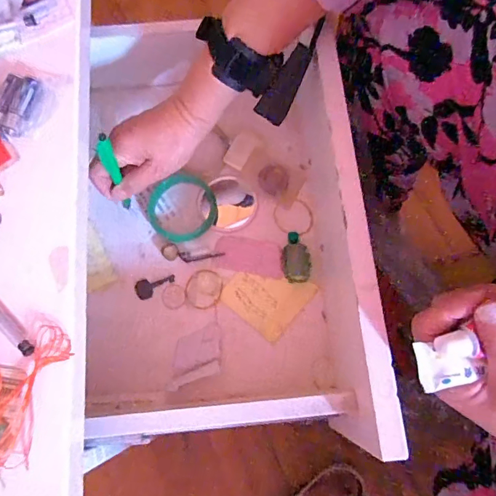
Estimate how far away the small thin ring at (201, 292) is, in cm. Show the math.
Opposite edges: (204, 269), (204, 309)
Actual span ~ 4.2 cm
Apparent span = 309 - 269 = 40 px
Focal length ~ 420 px
Depth = focal length * actual span / apparent span = 420 * 4.2 / 40 = 44.1 cm
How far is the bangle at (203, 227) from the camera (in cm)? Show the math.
Opposite edges: (146, 207), (217, 207)
Actual span ~ 7.9 cm
Apparent span = 217 - 146 = 71 px
Depth = focal length * actual span / apparent span = 420 * 7.9 / 71 = 46.7 cm
